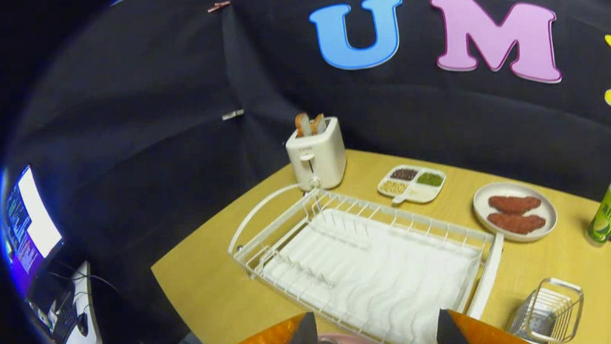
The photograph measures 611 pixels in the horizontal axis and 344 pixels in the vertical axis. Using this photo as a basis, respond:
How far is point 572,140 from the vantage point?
1.340ft

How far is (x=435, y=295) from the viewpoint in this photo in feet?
0.95

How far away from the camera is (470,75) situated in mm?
548

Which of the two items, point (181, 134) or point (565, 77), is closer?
point (565, 77)

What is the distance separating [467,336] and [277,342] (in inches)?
3.62

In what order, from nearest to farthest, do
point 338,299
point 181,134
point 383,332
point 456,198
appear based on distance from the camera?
1. point 383,332
2. point 338,299
3. point 456,198
4. point 181,134

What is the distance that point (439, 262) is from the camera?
0.34 m

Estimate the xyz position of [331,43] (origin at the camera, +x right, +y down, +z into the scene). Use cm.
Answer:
(4.7, -48.4, 73.6)

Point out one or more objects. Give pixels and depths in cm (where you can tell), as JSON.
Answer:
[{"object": "divided snack tray", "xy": [412, 183], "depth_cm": 58.1}, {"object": "wooden table", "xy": [595, 299]}, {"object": "white wire dish rack", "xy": [370, 268]}, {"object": "monitor", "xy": [32, 229]}, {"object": "small wire basket", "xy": [549, 312]}, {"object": "white toaster", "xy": [316, 151], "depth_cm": 59.8}]

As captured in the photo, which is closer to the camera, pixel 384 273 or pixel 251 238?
pixel 384 273

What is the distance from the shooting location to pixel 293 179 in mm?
778

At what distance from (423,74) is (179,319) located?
152.3 centimetres

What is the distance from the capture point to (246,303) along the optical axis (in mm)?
398

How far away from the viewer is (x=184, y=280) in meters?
0.50

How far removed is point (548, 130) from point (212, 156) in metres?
1.19

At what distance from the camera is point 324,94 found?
863mm

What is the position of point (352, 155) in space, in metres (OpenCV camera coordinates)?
(0.153, -0.064, 0.844)

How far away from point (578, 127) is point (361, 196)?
2.189 ft
